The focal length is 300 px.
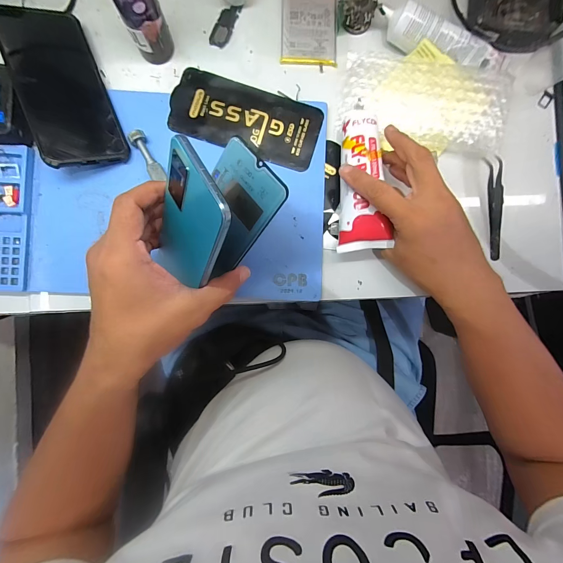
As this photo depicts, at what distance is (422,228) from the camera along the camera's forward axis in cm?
25.9

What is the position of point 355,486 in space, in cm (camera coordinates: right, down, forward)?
(6.1, 16.9, 24.6)

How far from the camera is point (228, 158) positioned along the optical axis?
245 millimetres

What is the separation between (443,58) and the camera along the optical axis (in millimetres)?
324

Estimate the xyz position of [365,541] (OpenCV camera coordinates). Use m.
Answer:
(0.056, 0.172, 0.198)

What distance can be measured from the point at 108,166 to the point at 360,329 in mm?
422

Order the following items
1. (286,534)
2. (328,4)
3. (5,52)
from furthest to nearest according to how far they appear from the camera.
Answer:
1. (328,4)
2. (5,52)
3. (286,534)

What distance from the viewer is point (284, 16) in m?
0.338

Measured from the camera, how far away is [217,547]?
0.654ft

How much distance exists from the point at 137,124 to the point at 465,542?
1.502 ft

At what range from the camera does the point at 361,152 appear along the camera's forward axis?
0.302 metres

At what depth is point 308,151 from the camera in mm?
330

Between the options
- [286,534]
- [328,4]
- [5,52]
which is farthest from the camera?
[328,4]

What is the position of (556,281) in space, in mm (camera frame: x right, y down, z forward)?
(318, 0, 345)

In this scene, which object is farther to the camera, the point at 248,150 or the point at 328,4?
the point at 328,4

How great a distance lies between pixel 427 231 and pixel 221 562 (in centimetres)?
28.5

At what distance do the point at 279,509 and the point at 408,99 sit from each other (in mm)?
402

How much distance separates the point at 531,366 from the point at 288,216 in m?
0.277

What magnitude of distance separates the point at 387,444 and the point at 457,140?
33.5 cm

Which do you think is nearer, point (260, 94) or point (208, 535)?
point (208, 535)

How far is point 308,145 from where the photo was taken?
0.331m

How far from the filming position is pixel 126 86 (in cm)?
33.1

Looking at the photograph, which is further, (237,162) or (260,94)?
(260,94)
